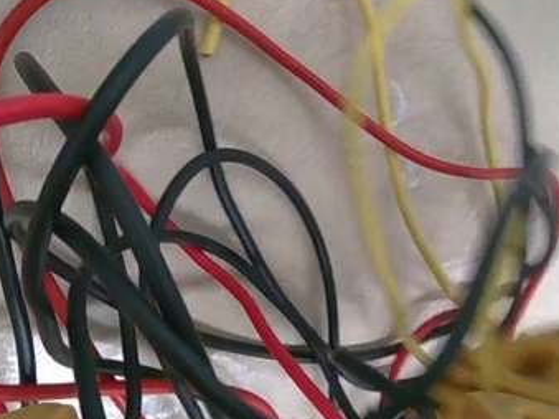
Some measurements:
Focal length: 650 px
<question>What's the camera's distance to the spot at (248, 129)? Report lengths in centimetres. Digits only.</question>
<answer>15.7</answer>
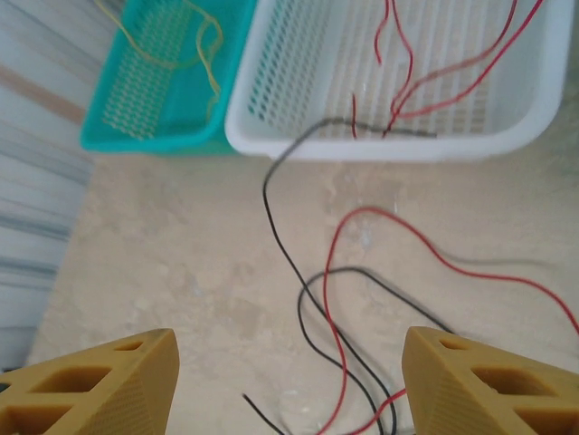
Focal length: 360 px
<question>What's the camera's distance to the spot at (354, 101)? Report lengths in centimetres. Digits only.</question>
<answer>39.6</answer>
